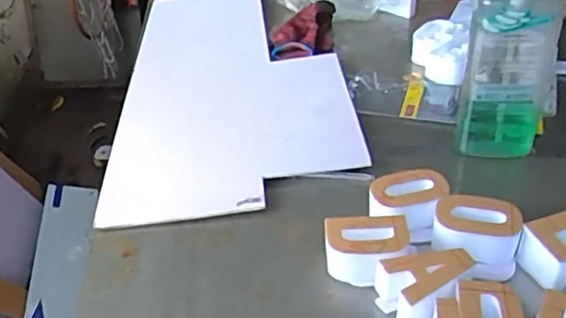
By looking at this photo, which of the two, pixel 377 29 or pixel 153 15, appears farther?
pixel 153 15

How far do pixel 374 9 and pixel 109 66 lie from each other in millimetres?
1377

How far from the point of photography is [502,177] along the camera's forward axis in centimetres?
74.1

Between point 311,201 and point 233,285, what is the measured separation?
0.579ft

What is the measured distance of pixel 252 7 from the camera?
3.507 feet

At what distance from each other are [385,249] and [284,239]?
0.399ft

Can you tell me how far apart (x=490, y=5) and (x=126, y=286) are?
1.627 ft

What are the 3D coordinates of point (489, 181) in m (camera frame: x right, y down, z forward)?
(0.262, 0.029, 0.742)

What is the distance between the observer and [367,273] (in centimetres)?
57.9

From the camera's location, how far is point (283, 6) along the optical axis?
117.8 cm

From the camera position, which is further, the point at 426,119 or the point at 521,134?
the point at 426,119

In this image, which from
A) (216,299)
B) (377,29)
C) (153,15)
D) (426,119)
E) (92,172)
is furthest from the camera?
(92,172)

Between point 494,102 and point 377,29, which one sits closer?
point 494,102

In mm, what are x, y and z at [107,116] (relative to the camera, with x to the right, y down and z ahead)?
(-639, -154, 2139)

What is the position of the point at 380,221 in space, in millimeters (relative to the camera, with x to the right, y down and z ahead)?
(101, 65, 607)

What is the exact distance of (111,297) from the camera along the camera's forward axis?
0.595 meters

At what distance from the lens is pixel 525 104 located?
0.700 meters

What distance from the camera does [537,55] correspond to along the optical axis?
2.185 feet

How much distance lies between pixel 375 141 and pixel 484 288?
0.960 ft

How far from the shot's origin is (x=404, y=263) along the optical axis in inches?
21.94

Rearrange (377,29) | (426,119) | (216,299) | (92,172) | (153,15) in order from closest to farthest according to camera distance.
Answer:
(216,299) < (426,119) < (377,29) < (153,15) < (92,172)

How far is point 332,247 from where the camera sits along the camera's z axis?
22.76 inches

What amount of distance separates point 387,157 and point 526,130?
0.176m
